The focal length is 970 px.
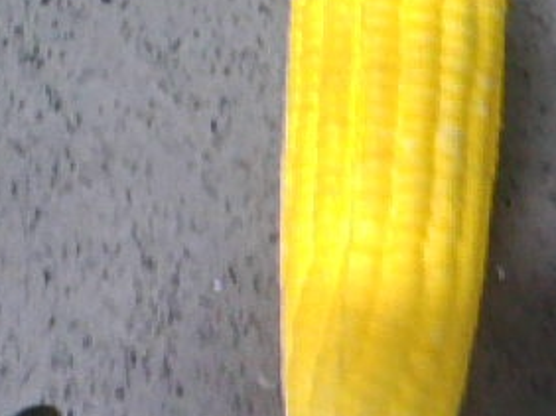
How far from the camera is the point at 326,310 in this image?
202 mm

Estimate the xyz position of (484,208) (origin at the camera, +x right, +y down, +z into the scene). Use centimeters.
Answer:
(4.6, 0.0, 21.2)

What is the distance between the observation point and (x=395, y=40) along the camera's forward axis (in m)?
0.21

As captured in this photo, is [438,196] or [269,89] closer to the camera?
[438,196]

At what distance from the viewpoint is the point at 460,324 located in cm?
20.6

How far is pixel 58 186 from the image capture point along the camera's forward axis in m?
0.25

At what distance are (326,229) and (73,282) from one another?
0.08 metres

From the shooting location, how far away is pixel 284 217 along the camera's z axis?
0.22 metres

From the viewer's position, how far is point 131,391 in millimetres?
243

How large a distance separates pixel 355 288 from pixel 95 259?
0.258ft

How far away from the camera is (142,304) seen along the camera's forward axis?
0.25m

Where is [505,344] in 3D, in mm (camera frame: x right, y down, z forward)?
(57, 34, 239)

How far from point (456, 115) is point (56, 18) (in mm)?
114

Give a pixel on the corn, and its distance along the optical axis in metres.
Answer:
[395, 146], 0.203 metres

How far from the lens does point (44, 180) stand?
25.3 centimetres

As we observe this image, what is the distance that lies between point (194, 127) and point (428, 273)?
8.2 centimetres

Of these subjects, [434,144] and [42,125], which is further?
[42,125]
